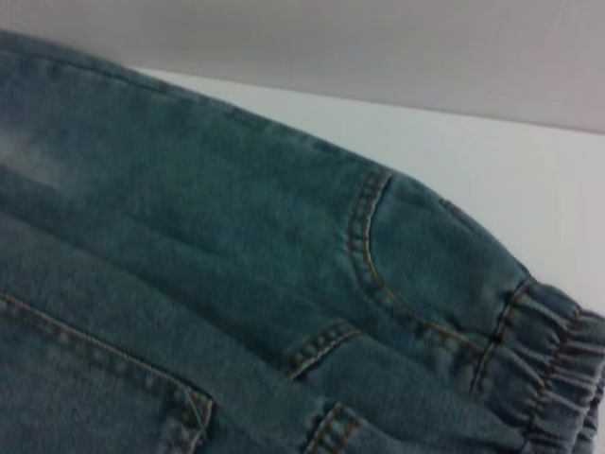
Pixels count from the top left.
Is the point at 214,323 nearer than 30 inches to the camera or not? Return a boolean.
Answer: True
Is the point at 389,79 nearer than 7 inches to the camera or not? Return a boolean.
Answer: False
Is the point at 309,352 nearer than 20 inches to the camera or not? Return a boolean.
Answer: True
Is the point at 5,87 nearer than 30 inches to the camera or not? Return a boolean.
Answer: True
Is the point at 206,69 nearer than 10 inches to the camera or not? Return a boolean.
Answer: False
Is the point at 297,327 nearer than 20 inches to the camera or not? Return a boolean.
Answer: True
